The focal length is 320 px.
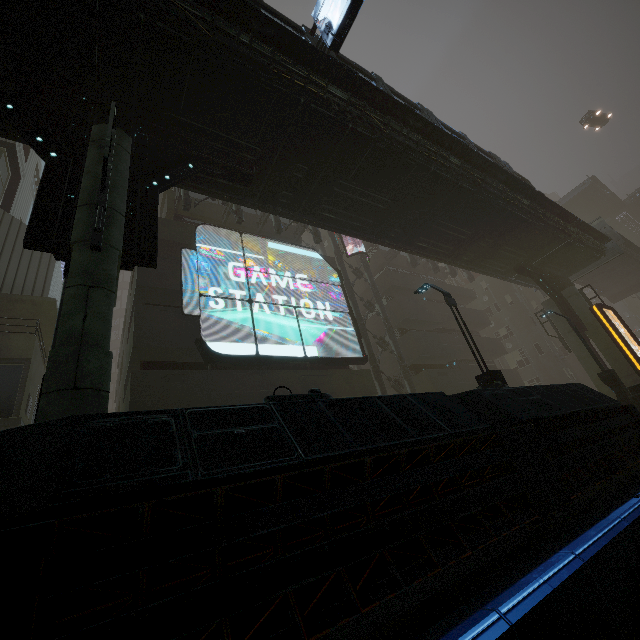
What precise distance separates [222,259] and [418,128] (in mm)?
10810

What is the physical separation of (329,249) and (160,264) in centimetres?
2240

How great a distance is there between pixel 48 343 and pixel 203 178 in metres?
15.1

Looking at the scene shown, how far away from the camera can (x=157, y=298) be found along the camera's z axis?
15055mm

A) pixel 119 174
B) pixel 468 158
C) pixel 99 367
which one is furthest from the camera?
pixel 468 158

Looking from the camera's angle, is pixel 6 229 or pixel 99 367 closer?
pixel 99 367

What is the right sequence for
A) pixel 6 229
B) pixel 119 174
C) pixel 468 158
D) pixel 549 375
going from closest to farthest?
pixel 119 174
pixel 468 158
pixel 6 229
pixel 549 375

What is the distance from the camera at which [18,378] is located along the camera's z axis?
1389cm

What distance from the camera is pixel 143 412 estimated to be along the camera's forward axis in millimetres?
3002

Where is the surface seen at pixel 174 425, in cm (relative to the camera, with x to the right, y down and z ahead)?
(-134, 97, 295)

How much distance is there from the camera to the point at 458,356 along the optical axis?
79.2ft

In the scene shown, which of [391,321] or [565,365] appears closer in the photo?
[391,321]

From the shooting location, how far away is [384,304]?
2580cm

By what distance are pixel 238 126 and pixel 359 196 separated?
17.7 feet

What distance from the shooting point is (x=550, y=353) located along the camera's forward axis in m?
31.3

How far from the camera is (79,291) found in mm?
5059

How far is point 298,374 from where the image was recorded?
52.0 ft

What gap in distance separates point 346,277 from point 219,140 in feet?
46.7

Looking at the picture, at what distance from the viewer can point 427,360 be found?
76.0ft

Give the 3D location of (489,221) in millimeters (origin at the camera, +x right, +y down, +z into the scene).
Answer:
(8740, -5079, 16500)

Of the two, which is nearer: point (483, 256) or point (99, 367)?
point (99, 367)

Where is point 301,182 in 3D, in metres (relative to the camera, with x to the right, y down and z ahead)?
(-0.69, -5.13, 11.93)

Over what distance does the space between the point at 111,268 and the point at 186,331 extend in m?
8.80
